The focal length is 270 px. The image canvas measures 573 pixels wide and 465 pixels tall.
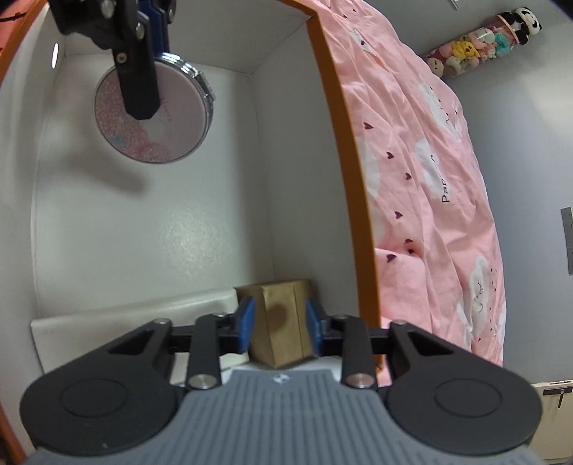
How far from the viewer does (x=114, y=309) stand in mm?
159

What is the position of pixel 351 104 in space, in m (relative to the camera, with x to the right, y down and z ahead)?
(0.089, -0.174, 0.306)

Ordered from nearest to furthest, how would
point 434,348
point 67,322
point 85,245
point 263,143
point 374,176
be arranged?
1. point 434,348
2. point 67,322
3. point 85,245
4. point 263,143
5. point 374,176

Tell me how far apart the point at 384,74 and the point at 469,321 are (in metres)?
0.60

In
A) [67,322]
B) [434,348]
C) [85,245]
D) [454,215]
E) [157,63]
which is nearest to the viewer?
[434,348]

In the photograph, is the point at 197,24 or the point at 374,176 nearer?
the point at 197,24

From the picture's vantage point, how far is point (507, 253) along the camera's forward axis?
4.422 ft

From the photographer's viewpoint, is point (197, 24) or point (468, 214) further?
point (468, 214)

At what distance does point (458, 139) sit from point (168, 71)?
73.9 centimetres

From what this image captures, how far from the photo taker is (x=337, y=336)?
98 millimetres

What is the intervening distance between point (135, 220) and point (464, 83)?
2330 mm

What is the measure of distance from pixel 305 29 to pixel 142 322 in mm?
278

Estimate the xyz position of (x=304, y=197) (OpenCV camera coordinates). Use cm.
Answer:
(1.8, -3.4, 21.3)

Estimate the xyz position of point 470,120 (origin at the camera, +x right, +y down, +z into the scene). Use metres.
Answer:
(1.400, -0.892, 1.487)

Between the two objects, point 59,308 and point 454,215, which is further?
point 454,215

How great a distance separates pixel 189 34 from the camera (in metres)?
0.18

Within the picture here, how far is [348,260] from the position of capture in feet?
0.60

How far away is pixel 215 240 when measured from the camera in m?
0.22

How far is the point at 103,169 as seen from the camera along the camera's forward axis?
0.564 feet

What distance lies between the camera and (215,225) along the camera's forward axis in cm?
22.6

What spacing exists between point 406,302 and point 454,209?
336 millimetres

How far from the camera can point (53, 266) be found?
14.0cm

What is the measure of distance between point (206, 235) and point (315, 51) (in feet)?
0.60
